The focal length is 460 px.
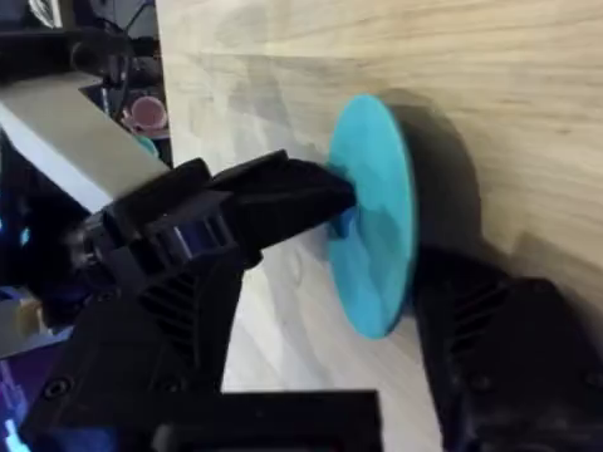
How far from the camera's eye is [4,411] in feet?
5.007

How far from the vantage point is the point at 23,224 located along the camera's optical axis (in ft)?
0.992

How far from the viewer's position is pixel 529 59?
148mm

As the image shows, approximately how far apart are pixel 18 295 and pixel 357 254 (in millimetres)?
232

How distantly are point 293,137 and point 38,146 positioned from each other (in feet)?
0.497

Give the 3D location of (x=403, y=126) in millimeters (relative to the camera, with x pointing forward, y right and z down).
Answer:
(210, 47, -46)

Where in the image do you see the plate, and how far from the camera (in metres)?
[371,235], 0.219 metres

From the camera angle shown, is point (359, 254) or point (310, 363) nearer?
point (359, 254)

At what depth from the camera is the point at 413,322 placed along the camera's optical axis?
0.749 ft

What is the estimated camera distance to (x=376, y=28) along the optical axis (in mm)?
216

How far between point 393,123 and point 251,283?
0.295 meters

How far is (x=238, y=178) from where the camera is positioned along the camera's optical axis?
0.270 m

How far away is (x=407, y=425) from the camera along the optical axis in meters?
0.251

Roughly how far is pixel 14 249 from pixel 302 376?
226 mm

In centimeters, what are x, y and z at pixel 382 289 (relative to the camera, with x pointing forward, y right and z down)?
(20.7, 3.7, 2.9)

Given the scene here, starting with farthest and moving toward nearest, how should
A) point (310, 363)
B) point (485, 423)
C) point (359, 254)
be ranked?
point (310, 363), point (359, 254), point (485, 423)

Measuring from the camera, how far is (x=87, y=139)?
0.276m

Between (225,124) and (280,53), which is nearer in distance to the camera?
(280,53)
